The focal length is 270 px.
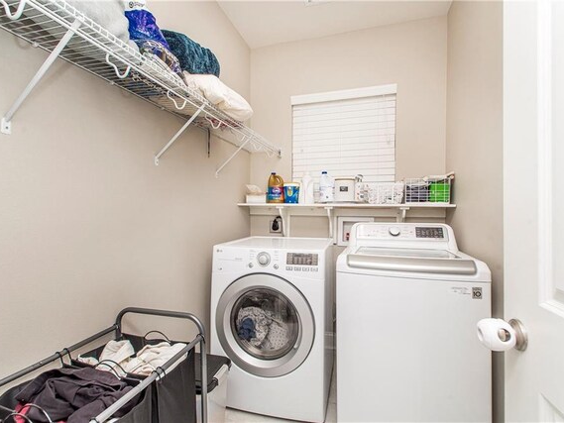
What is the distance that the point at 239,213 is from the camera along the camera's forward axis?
2325 mm

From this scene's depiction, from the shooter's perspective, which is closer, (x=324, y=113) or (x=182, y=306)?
(x=182, y=306)

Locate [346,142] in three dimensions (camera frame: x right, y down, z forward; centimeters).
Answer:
(55, -59, 232)

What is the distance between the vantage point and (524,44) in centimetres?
54

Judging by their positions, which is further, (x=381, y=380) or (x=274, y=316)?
(x=274, y=316)

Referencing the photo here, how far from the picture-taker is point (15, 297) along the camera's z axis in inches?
31.2

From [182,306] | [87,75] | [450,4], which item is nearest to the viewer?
[87,75]

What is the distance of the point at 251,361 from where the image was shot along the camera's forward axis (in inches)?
61.6

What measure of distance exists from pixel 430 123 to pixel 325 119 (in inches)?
32.5

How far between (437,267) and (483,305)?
24 cm

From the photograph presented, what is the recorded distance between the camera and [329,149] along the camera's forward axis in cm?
236

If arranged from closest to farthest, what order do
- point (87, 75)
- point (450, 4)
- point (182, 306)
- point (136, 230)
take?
point (87, 75), point (136, 230), point (182, 306), point (450, 4)

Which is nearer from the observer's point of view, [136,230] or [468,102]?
[136,230]

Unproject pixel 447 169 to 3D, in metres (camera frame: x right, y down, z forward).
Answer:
(1.25, -0.31, 2.06)

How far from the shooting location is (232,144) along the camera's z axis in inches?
86.2

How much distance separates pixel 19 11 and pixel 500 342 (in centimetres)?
125

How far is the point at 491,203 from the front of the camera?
1.32 m

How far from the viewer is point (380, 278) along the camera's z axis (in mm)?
1321

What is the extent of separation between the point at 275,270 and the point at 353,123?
1484 mm

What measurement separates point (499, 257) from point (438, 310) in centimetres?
36

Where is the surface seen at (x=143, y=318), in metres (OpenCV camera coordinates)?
(-0.67, 0.52, 1.30)

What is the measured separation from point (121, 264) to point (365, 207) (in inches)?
65.7

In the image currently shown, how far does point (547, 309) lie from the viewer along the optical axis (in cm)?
48
